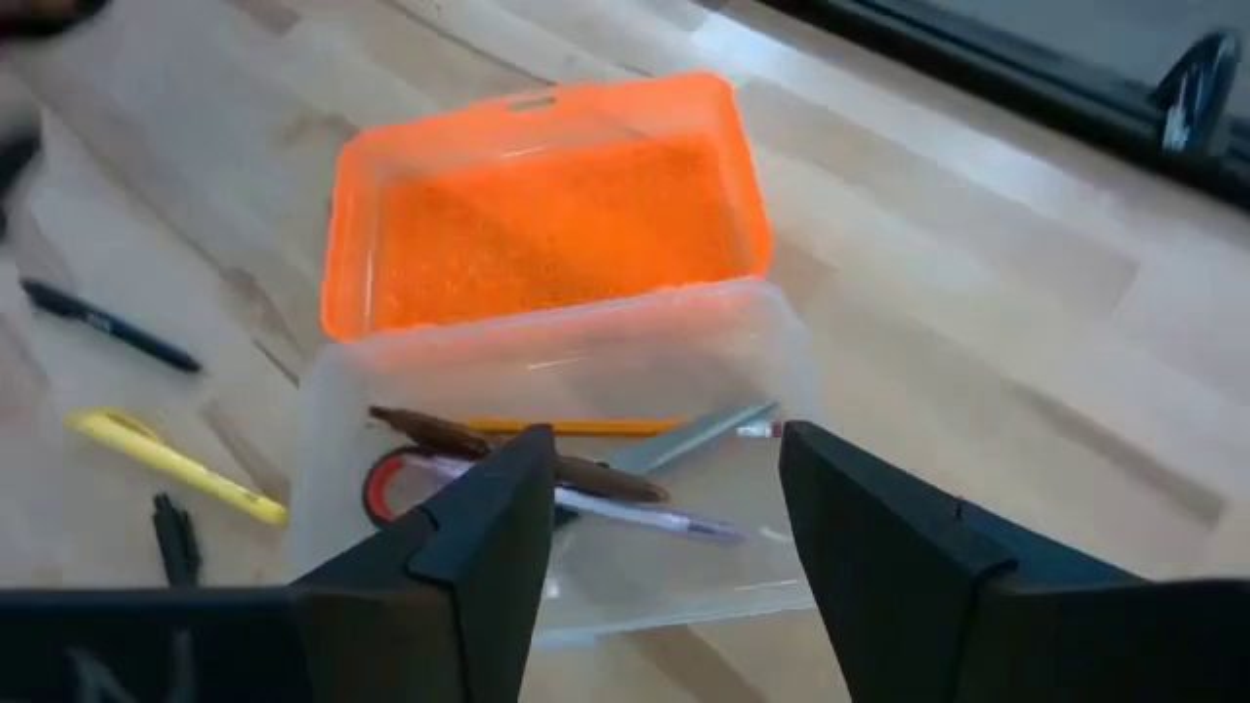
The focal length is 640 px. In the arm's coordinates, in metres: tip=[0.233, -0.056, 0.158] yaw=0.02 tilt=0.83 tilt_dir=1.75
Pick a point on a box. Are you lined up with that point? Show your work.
Box: at (688, 352)
Where the gripper would land if it went straight down: (721, 579)
Gap right in the picture ~ -0.009 m
Gap up in the picture ~ 0.100 m
Picture right, in the arm's axes = (cos(yaw), sin(yaw)) = (cos(0.02), sin(0.02)) = (1.000, 0.020)
Picture up, in the arm's axes = (-sin(yaw), cos(yaw)) = (-0.020, 1.000)
Move = gap right * picture right + gap up * picture up = -0.009 * (1.000, 0.020) + 0.100 * (-0.020, 1.000) = (-0.011, 0.100) m
New position = tip + move = (0.233, -0.056) + (-0.011, 0.100) = (0.222, 0.044) m
Distance to move = sqrt((-0.011)**2 + 0.100**2) = 0.101 m
Lined up (within 0.02 m)? 0.101 >= 0.02, so no
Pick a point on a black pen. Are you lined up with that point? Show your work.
Black pen: at (49, 299)
Where the gripper would land if it went straight down: (721, 579)
Gap right in the picture ~ -0.366 m
Gap up in the picture ~ 0.152 m
Picture right, in the arm's axes = (cos(yaw), sin(yaw)) = (cos(0.02), sin(0.02)) = (1.000, 0.020)
Picture up, in the arm's axes = (-sin(yaw), cos(yaw)) = (-0.020, 1.000)
Move = gap right * picture right + gap up * picture up = -0.366 * (1.000, 0.020) + 0.152 * (-0.020, 1.000) = (-0.369, 0.145) m
New position = tip + move = (0.233, -0.056) + (-0.369, 0.145) = (-0.136, 0.089) m
Distance to move = sqrt((-0.369)**2 + 0.145**2) = 0.396 m
Lined up (within 0.02 m)? 0.396 >= 0.02, so no
